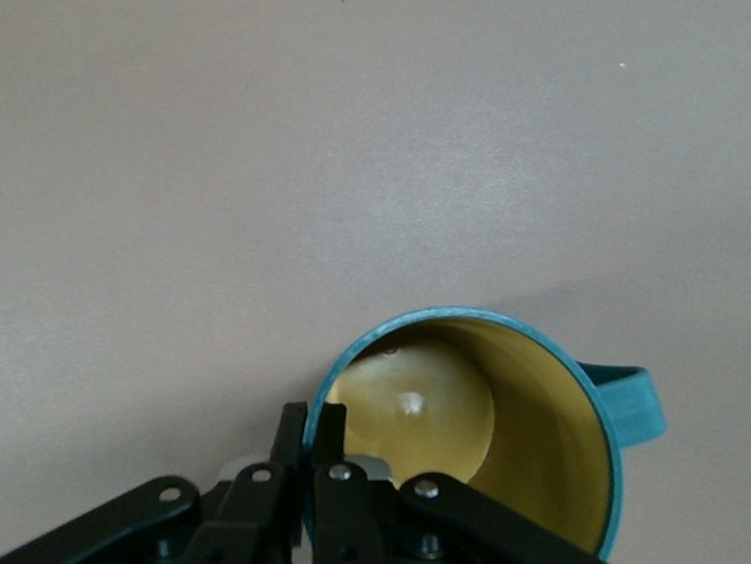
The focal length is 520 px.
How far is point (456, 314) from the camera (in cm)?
14.9
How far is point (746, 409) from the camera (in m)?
0.23
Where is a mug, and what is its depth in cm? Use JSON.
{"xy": [462, 392], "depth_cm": 21.8}
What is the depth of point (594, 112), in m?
0.24
